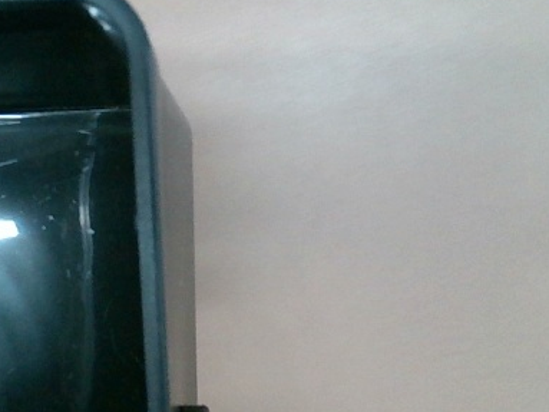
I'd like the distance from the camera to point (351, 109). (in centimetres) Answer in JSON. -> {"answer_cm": 37.1}
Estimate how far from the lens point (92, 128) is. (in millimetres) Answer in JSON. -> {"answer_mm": 210}
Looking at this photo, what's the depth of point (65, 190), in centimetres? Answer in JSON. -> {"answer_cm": 21.3}
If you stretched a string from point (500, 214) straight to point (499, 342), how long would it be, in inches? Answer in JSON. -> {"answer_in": 3.7}
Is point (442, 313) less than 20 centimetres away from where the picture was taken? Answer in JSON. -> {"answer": false}
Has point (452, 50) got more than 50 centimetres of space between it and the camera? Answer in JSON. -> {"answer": false}
